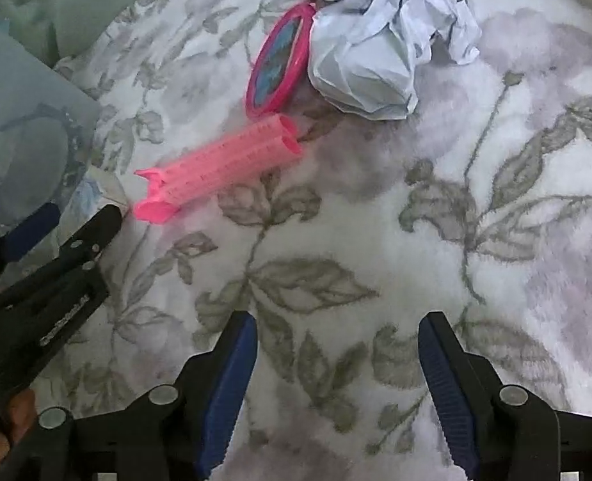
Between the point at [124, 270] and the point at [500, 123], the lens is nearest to the point at [500, 123].
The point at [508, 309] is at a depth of 122 mm.
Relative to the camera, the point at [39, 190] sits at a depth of 264 mm.
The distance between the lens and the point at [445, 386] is 85 mm.
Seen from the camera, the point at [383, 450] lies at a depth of 131 mm.
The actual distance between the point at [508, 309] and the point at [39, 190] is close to 320 mm.
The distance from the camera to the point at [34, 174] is 258 mm.
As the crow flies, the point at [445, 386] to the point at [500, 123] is 110 mm.
